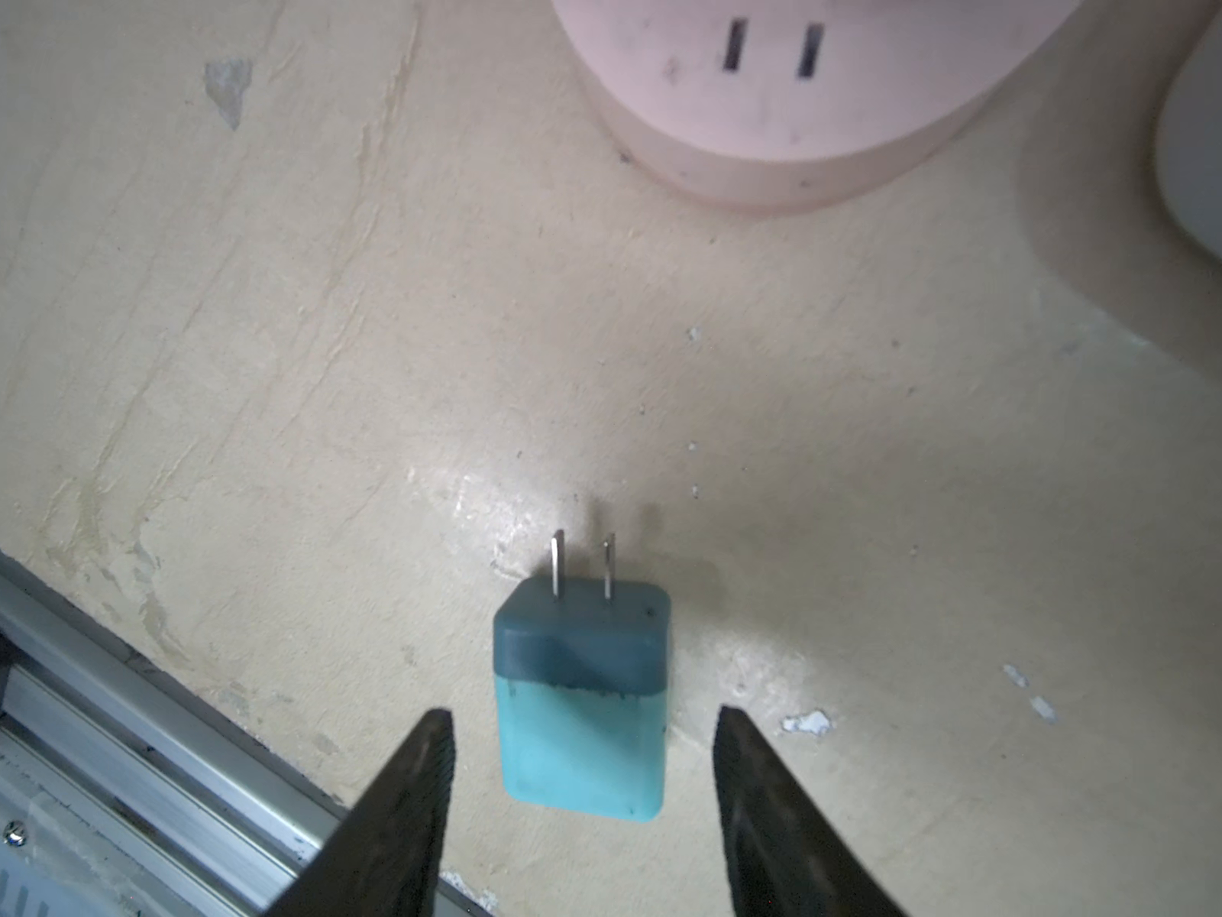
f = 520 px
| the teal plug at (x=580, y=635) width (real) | 0.040 m. |
